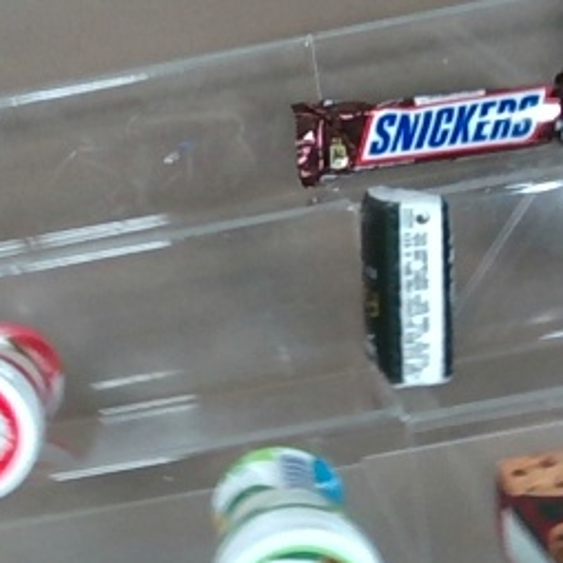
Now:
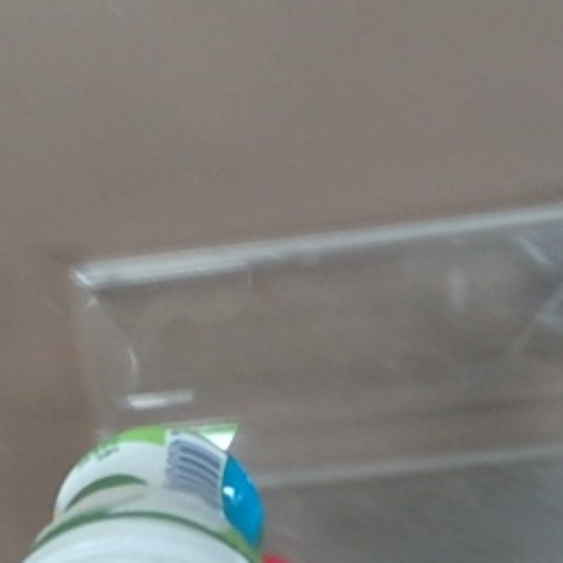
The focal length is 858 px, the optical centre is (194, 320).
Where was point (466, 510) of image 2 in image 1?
[228, 319]
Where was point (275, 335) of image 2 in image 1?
[51, 174]
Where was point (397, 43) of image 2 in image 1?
out of view
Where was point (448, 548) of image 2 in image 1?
[216, 354]
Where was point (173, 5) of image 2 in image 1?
out of view
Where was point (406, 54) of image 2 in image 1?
out of view
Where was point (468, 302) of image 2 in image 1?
[211, 135]
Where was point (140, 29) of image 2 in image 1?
out of view
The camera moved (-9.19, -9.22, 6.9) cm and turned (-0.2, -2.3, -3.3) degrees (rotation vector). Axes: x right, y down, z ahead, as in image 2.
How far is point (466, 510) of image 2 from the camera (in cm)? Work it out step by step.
Match in image 1: (228, 319)
Lens distortion: small
Corrected for the turn = (228, 319) rotated by (0.2, 2.3, 3.3) degrees = (263, 319)
Parallax in x = 263 - 466 = -203 px
Pixels from centre = 263 - 194 = 69 px
Depth = (focal length × move right - pixels from centre × move ahead) / parallax = (858 × (-9.19) - 69 × 6.9) / (-203) = (-7885.02 - 476.1) / (-203) = -8361.12 / (-203) = 41.2 cm
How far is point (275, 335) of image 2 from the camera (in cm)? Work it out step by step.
Match in image 1: (51, 174)
Lens distortion: small
Corrected for the turn = (51, 174) rotated by (0.2, 2.3, 3.3) degrees = (95, 165)
Parallax in x = 95 - 275 = -180 px
Pixels from centre = 95 - 194 = -99 px
Depth = (focal length × move right - pixels from centre × move ahead) / parallax = (858 × (-9.19) - (-99) × 6.9) / (-180) = (-7885.02 - (-683.1)) / (-180) = -7201.92 / (-180) = 40.0 cm
